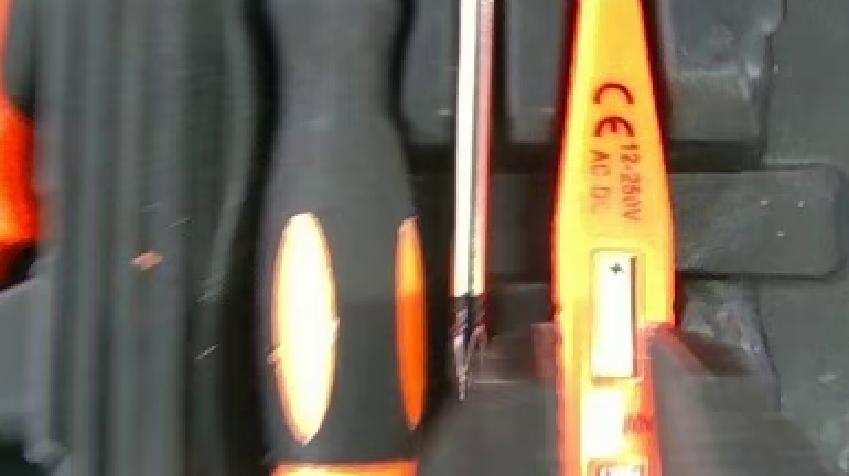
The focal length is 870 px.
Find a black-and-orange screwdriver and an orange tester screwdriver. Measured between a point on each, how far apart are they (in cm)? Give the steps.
Black-and-orange screwdriver: at (340, 274), depth: about 12.1 cm
Orange tester screwdriver: at (614, 250), depth: about 11.3 cm
Difference in the image plane: about 3.7 cm
Depth difference = 12.1 - 11.3 = 0.8 cm
Distance = sqrt(difference in the image plane^2 + depth difference^2) = sqrt(3.7^2 + 0.8^2) = 3.8 cm
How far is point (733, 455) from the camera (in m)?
0.074
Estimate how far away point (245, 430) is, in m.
0.130
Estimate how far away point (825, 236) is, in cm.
14.1
